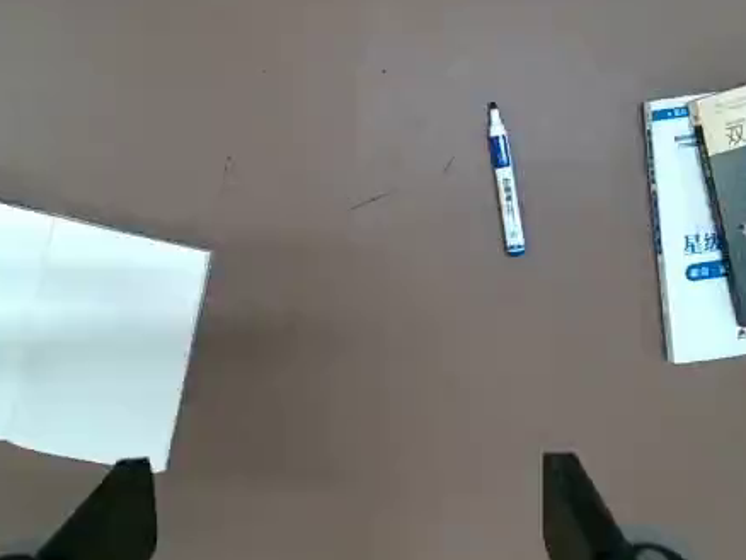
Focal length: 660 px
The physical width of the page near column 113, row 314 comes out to 14 centimeters.
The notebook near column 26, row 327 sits 58 centimeters from the camera.
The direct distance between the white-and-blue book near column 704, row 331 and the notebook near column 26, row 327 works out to 61 centimeters.
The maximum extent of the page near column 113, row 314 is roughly 21 centimeters.
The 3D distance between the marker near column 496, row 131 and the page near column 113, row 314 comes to 37 centimeters.
